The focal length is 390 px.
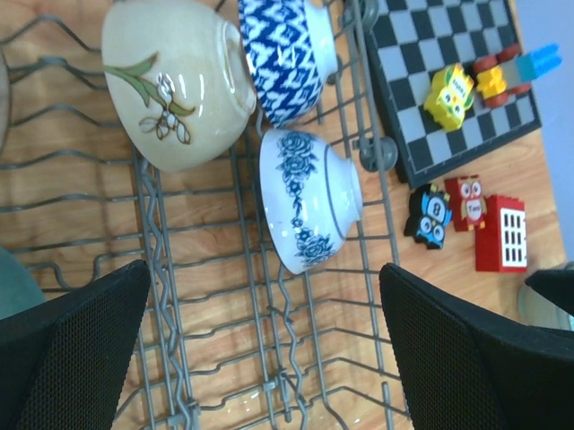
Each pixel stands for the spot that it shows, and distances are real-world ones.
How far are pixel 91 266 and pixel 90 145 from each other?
9.0cm

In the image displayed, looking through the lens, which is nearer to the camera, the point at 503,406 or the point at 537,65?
the point at 503,406

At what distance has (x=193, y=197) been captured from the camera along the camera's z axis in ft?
1.05

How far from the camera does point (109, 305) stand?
0.352ft

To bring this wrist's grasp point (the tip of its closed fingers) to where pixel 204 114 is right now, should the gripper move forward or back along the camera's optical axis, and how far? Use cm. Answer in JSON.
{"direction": "forward", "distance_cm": 7.8}

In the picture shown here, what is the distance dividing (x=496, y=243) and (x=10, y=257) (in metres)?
0.51

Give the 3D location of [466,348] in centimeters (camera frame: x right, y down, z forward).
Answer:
(3.8, 2.9, 8.5)

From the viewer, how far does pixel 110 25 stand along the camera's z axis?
0.690 ft

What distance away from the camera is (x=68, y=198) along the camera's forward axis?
0.27 m

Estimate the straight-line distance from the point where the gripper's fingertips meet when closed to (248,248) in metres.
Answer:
0.20

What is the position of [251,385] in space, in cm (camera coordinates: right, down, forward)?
(-3.1, 14.9, 33.4)

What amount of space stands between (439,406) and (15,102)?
305 mm

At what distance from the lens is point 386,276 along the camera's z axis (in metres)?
0.14

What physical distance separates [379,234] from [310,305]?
120mm

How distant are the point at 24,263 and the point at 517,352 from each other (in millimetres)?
286

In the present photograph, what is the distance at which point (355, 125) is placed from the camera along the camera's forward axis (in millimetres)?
428

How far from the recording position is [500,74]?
49.1 centimetres

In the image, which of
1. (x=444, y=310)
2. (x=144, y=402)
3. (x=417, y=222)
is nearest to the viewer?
(x=444, y=310)

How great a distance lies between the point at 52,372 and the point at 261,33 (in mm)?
243

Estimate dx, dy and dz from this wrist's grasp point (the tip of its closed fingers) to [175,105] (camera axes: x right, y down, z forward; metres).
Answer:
(-0.054, -0.083, 0.069)

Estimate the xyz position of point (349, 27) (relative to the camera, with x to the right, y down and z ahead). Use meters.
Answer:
(0.050, -0.153, 0.318)

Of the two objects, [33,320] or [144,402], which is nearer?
[33,320]

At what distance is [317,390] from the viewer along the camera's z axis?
0.37 metres

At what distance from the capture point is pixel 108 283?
10.9 cm

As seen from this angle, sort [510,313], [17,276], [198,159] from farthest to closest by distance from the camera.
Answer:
[510,313] > [198,159] > [17,276]

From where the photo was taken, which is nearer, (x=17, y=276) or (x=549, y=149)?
(x=17, y=276)

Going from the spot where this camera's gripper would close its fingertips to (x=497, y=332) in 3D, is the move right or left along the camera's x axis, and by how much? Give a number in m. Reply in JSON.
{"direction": "right", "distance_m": 0.052}
